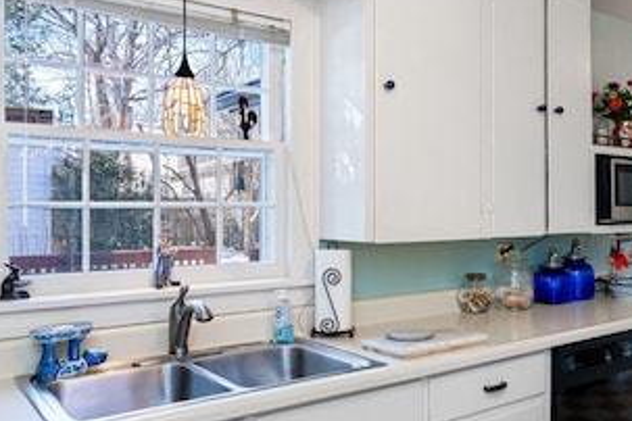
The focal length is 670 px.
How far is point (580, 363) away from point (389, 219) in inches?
34.3

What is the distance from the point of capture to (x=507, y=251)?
10.1 feet

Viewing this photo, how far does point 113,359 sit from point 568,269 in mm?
2043

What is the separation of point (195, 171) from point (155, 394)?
2.56 ft

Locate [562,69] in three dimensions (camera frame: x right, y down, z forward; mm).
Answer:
(1091, -624, 2876)

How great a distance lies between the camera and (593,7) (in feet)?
11.5

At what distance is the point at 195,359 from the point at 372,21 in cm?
126

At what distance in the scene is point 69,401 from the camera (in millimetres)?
1902

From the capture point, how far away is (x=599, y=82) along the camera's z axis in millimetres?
3541

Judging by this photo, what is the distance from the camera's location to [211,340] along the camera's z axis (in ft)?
7.47

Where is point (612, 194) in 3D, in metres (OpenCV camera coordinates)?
(1.40, -0.08, 3.01)

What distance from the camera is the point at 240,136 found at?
2.48 metres

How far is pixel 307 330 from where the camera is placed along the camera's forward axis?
246 cm

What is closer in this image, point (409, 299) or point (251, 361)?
point (251, 361)

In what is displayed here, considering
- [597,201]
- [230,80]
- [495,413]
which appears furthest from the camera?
[597,201]

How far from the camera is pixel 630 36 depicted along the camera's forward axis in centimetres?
372

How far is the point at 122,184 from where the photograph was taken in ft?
7.55

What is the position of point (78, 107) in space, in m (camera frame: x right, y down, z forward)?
(-0.71, -0.31, 2.23)

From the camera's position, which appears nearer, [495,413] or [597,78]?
[495,413]

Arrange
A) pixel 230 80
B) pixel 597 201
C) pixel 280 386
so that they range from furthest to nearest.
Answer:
pixel 597 201 → pixel 230 80 → pixel 280 386

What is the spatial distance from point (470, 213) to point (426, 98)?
0.47 meters

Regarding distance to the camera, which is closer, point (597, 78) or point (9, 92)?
point (9, 92)

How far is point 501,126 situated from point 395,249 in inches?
26.0
